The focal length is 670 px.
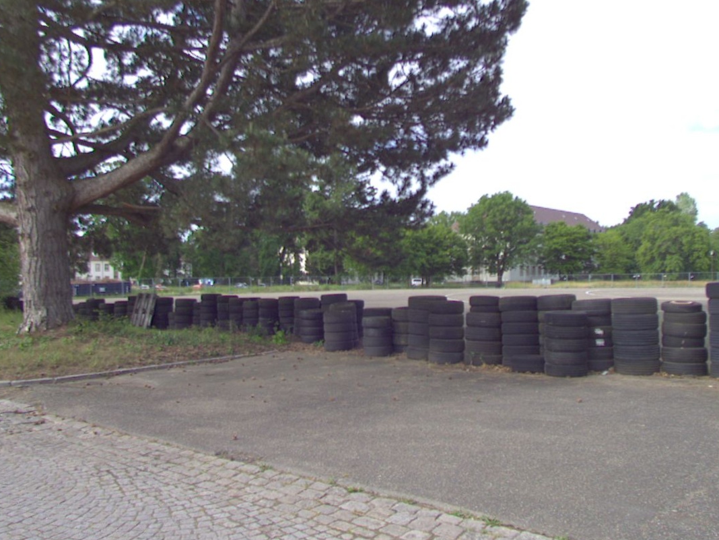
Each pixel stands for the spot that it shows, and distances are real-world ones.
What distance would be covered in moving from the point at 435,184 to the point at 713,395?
27.3 feet

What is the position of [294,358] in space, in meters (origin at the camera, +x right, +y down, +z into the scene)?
(-1.30, 1.71, 13.36)

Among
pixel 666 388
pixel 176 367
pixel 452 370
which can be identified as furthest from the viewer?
pixel 176 367

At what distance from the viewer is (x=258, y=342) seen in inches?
585

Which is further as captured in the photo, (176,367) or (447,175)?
(447,175)

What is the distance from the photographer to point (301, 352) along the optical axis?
47.7 feet

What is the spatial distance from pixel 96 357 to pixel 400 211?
27.6ft

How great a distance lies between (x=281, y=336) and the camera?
1759 cm

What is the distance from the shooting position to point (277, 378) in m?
10.3

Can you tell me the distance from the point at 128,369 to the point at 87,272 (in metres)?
10.2

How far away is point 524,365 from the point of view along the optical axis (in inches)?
405

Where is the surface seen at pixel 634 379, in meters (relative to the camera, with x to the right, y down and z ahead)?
(3.86, 1.49, 9.39)

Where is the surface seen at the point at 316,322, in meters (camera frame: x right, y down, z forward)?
(-0.99, 1.18, 15.54)

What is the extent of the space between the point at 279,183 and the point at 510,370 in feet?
15.2

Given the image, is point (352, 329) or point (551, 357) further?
point (352, 329)

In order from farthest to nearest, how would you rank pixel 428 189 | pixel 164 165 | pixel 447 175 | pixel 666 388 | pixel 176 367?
pixel 428 189 > pixel 447 175 > pixel 164 165 > pixel 176 367 > pixel 666 388

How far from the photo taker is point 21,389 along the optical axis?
9.96 meters

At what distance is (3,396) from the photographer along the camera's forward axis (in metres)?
9.15

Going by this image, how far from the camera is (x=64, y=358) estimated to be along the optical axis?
1153cm

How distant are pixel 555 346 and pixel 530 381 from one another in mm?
688

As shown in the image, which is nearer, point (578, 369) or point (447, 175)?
point (578, 369)

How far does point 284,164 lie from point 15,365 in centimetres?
582

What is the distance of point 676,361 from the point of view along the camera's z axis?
9.54 meters
